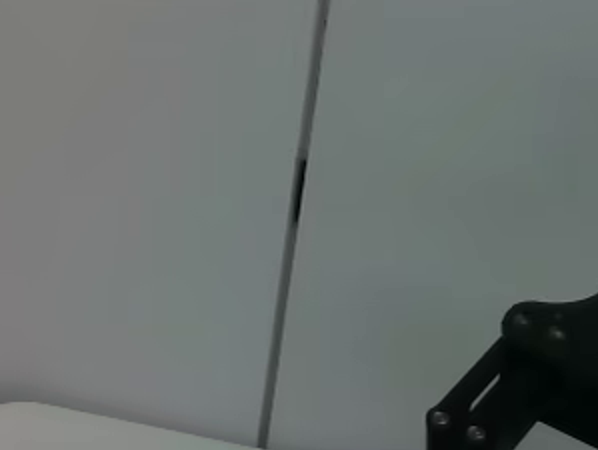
**Question:** 40 cm — is the surface at column 327, row 271 closer than that to the camera? Answer yes or no.
**Answer:** No

**Question:** Tell me the distance from the camera to the surface at column 587, row 283. [centimetres] Answer in a sentence.
**Answer:** It's roughly 78.9 cm from the lens.

**Question:** Camera distance of the surface at column 165, row 13? [centimetres] Tell me briefly.
**Answer:** About 80.8 cm from the camera.

**Question:** Tell me how far it is between the surface at column 201, row 291 and the surface at column 587, row 283. [centimetres] Tell me briefly.
**Answer:** Just about 26.2 cm.

**Question:** What's the spatial distance between the surface at column 41, row 35 and the surface at column 327, row 271? [centimetres] Tell me briefly.
**Answer:** Somewhere around 24.4 cm.

**Question:** Depth estimate for the surface at column 41, row 35, please. [centimetres] Tell me briefly.
**Answer:** Around 83.0 cm.

